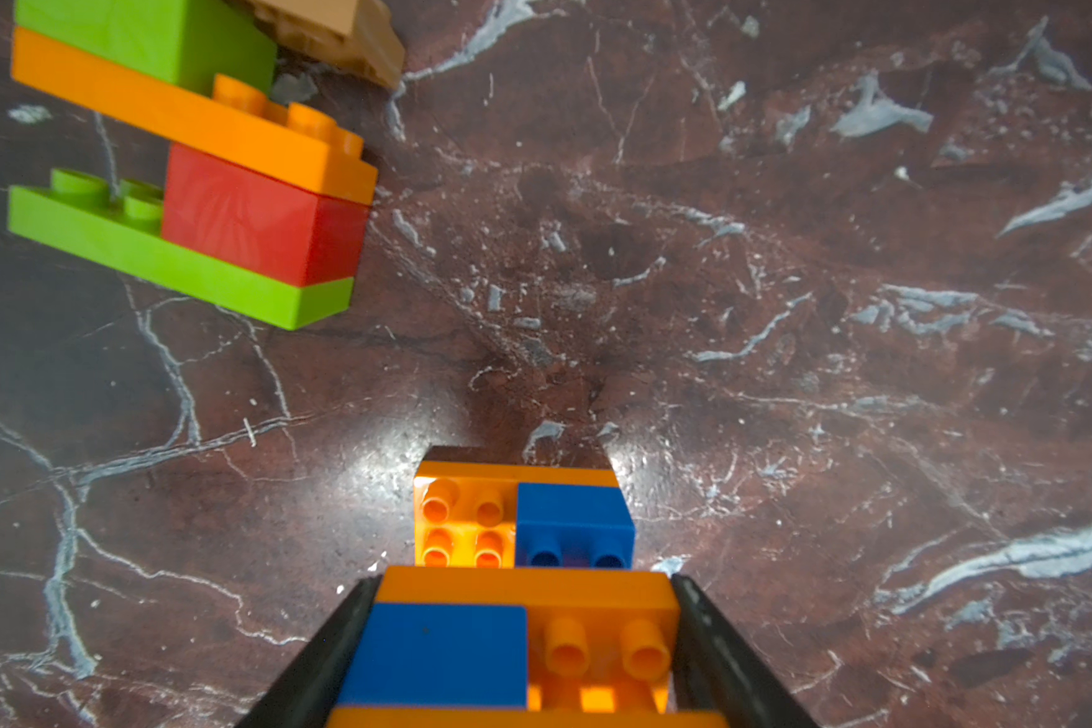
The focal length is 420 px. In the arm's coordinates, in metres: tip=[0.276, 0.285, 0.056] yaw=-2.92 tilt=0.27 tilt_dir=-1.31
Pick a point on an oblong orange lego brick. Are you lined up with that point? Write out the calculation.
Oblong orange lego brick: pixel (289, 143)
Spot straight below the gripper: (524, 597)
Offset right in the picture ≈ -0.049 m
Offset up in the picture ≈ 0.092 m
Picture right, in the arm's axes = (cos(yaw), sin(yaw)) = (cos(-2.92), sin(-2.92)) = (-0.976, -0.220)
Picture up, in the arm's axes = (-sin(yaw), cos(yaw)) = (0.220, -0.976)
Move = offset right · picture right + offset up · picture up = -0.049 · (-0.976, -0.220) + 0.092 · (0.220, -0.976) = (0.068, -0.079) m
Goal = tip + move = (0.276, 0.285) + (0.068, -0.079) = (0.344, 0.206) m
Distance to move = √(0.068² + (-0.079)²) = 0.104 m
Lined up (within 0.02 m)? 0.104 ≥ 0.02, so no
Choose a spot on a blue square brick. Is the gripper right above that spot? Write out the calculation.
Blue square brick: pixel (434, 656)
Spot straight below the gripper: (524, 597)
Offset right in the picture ≈ -0.015 m
Offset up in the picture ≈ 0.005 m (measured in the arm's xy plane; from this camera angle, the point appears below the landing spot)
Picture right, in the arm's axes = (cos(yaw), sin(yaw)) = (cos(-2.92), sin(-2.92)) = (-0.976, -0.220)
Picture up, in the arm's axes = (-sin(yaw), cos(yaw)) = (0.220, -0.976)
Move = offset right · picture right + offset up · picture up = -0.015 · (-0.976, -0.220) + 0.005 · (0.220, -0.976) = (0.016, -0.002) m
Goal = tip + move = (0.276, 0.285) + (0.016, -0.002) = (0.292, 0.283) m
Distance to move = √(0.016² + (-0.002)²) = 0.016 m
Lined up (within 0.02 m)? 0.016 < 0.02, so yes
